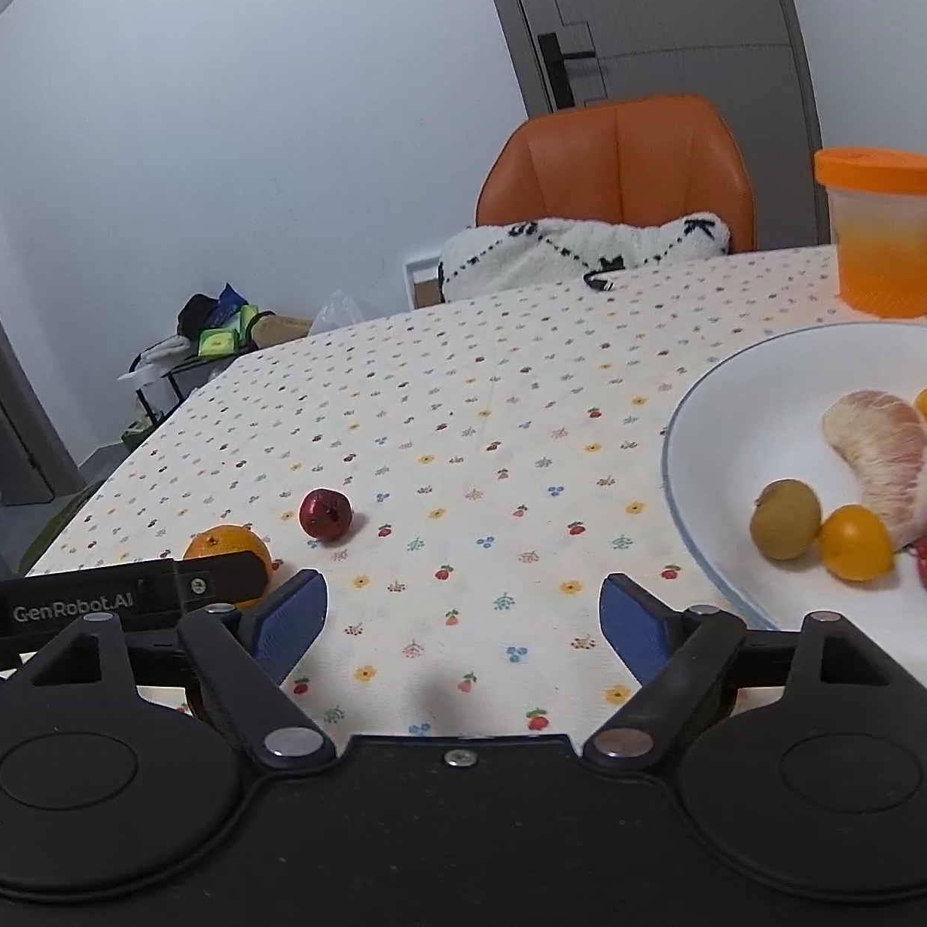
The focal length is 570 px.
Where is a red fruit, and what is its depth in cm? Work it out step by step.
Location: (324, 513)
Edge pixels: (300, 506), (350, 523)
Span in pixels = sqrt((350 - 300)**2 + (523 - 506)**2) = 53 px
True span ~ 2.5 cm
Depth = focal length * true span / span in pixels = 570 * 2.5 / 53 = 26.9 cm
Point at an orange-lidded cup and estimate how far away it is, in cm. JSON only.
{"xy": [885, 197], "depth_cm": 24.6}
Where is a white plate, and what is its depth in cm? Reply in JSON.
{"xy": [743, 428], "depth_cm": 20.9}
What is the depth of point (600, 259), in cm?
77.9
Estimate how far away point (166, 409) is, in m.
2.061
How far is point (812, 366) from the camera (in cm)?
22.0
